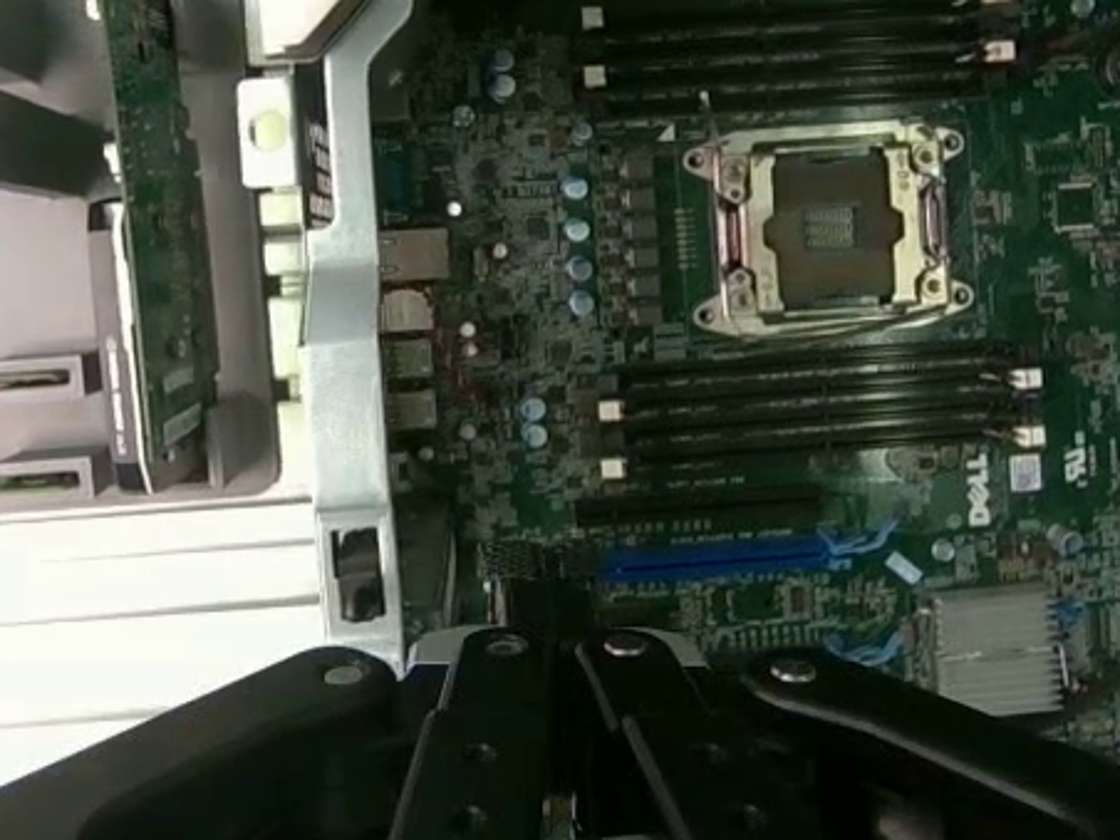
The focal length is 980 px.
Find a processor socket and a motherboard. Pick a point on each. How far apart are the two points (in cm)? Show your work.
Processor socket: at (831, 209), depth ≈ 35.2 cm
Motherboard: at (796, 291), depth ≈ 35.2 cm
Gap in the image plane ≈ 3.2 cm
Depth gap = 35.2 - 35.2 = 0.0 cm
Straight-line distance = sqrt(gap in the image plane^2 + depth gap^2) = sqrt(3.2^2 + 0.0^2) = 3.2 cm
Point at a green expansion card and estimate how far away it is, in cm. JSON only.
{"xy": [159, 345], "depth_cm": 30.4}
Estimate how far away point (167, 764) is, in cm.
8.3
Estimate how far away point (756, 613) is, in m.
0.36
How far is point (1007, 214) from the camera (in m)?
0.36
